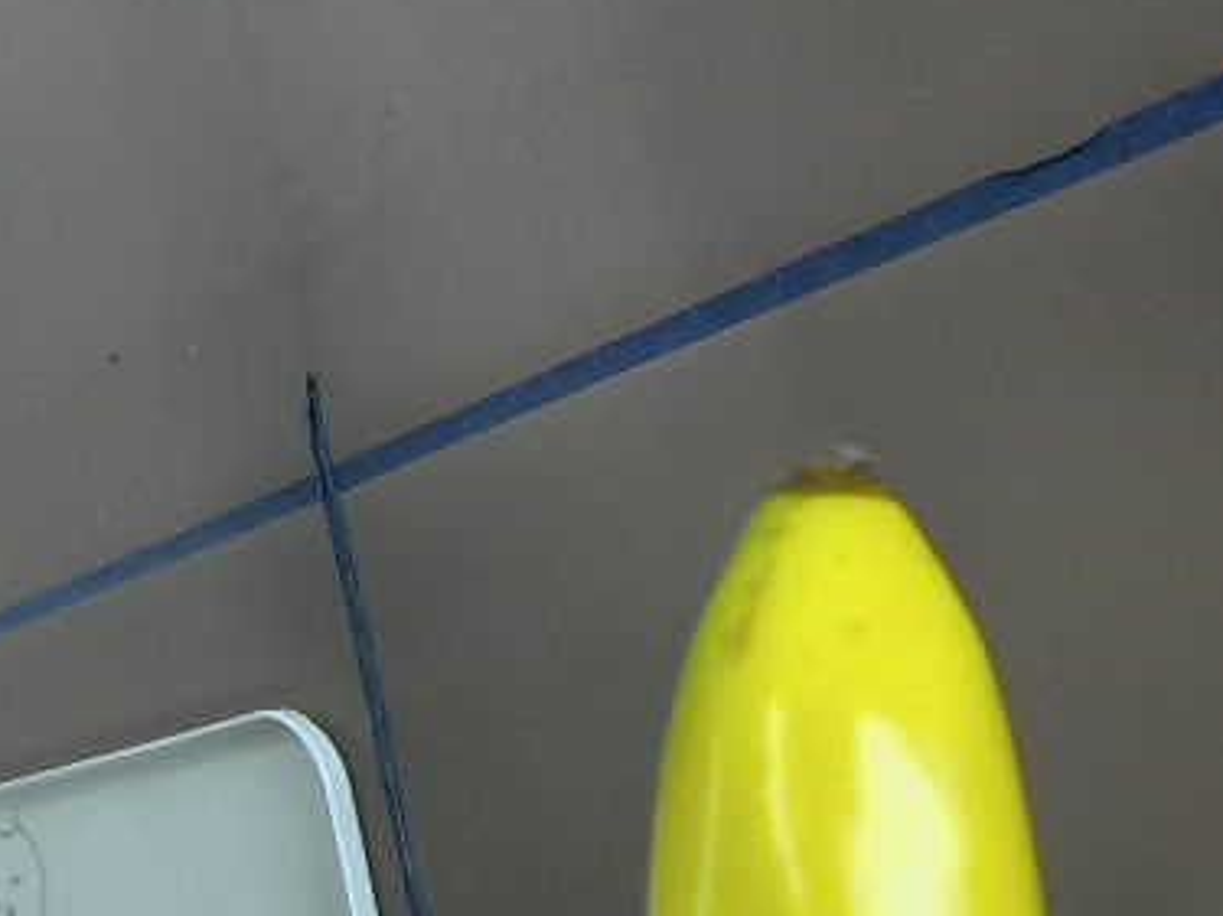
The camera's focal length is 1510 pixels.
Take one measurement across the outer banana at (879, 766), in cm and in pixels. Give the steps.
Physical size ≈ 3.6 cm
Opposite edges: (663, 766), (1015, 766)
Apparent size = 1015 - 663 = 352 px
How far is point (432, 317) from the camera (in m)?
0.502
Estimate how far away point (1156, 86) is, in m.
0.339
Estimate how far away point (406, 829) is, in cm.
51.4
